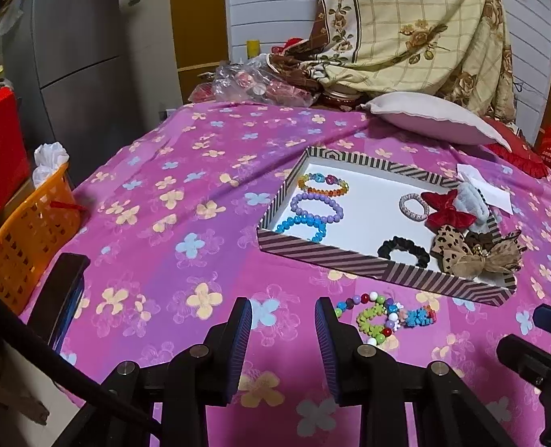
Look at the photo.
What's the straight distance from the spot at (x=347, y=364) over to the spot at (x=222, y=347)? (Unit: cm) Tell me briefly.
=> My estimate is 4.4 cm.
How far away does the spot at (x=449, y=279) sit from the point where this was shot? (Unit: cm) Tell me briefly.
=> Maybe 21.1 cm.
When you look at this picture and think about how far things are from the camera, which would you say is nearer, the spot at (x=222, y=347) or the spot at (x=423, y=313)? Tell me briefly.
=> The spot at (x=222, y=347) sits closer.
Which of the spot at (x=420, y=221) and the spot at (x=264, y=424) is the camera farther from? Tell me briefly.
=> The spot at (x=420, y=221), I'd say.
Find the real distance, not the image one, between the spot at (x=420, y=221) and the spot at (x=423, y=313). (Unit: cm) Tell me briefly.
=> About 16.3 cm apart.
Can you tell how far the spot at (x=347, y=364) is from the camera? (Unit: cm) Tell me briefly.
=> The spot at (x=347, y=364) sits about 6.9 cm away.
